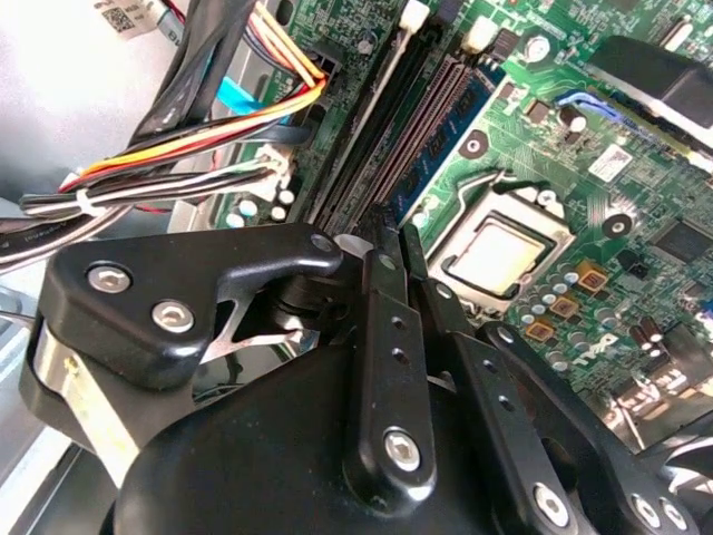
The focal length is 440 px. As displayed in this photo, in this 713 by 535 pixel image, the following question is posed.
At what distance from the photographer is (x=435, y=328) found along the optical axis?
0.370ft

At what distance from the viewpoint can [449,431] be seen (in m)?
0.082

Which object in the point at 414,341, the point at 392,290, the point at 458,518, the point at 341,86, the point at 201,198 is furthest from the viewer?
the point at 201,198

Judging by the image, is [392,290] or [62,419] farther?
[392,290]

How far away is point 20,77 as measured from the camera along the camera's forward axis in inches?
7.42

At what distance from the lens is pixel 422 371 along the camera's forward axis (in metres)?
0.085

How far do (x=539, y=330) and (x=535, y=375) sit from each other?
0.122 meters

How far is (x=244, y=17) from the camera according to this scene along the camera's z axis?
0.108 m

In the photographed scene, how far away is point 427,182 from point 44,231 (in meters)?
0.130

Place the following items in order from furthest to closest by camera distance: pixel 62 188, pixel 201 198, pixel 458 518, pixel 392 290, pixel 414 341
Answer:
1. pixel 201 198
2. pixel 62 188
3. pixel 392 290
4. pixel 414 341
5. pixel 458 518

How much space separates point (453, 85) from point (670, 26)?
0.072 m

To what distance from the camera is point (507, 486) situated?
0.223ft

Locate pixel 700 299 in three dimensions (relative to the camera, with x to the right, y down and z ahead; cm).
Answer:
(16.4, 1.7, 20.7)

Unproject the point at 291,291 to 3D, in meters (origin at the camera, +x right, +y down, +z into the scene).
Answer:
(-0.016, 0.007, 0.113)

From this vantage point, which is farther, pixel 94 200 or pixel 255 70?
pixel 255 70

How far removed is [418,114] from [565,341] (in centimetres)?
14.7

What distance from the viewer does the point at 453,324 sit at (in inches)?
4.54

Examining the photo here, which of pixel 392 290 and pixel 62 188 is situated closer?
pixel 392 290

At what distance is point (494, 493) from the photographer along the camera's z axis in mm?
70

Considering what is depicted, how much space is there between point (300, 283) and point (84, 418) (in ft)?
0.178

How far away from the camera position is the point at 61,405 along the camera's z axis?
0.081 metres

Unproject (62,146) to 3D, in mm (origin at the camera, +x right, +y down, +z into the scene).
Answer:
(-137, -55, 205)
